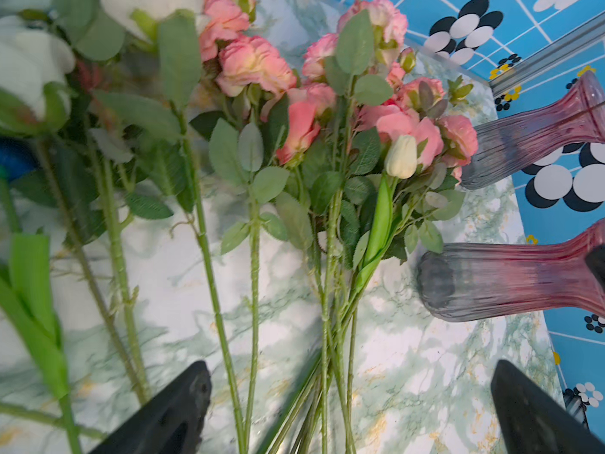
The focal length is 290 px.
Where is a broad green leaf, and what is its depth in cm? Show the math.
Location: (178, 46)
Edges: (159, 62), (200, 57)
Size in pixels = sqrt((200 - 159)**2 + (62 - 57)**2) = 41 px
Real size ~ 3.0 cm
Depth = focal length * real size / size in pixels = 290 * 3.0 / 41 = 21.2 cm
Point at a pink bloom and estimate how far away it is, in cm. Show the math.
Location: (252, 62)
Edges: (222, 66), (287, 63)
Size in pixels = sqrt((287 - 222)**2 + (66 - 63)**2) = 65 px
Real size ~ 5.9 cm
Depth = focal length * real size / size in pixels = 290 * 5.9 / 65 = 26.3 cm
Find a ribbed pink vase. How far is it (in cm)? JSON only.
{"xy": [521, 137], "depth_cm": 44.7}
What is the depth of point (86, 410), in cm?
19.3
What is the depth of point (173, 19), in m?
0.199
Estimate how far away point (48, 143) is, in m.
0.185
